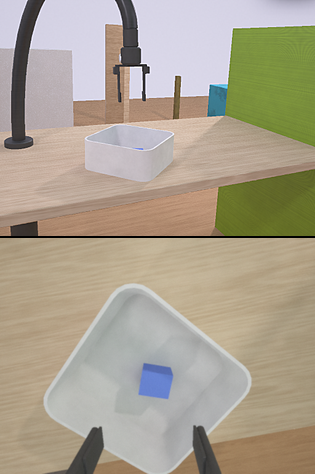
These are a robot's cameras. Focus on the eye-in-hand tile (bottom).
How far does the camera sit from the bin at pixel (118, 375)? 0.302 m
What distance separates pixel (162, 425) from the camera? 0.331 m
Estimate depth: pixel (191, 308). 0.279 m
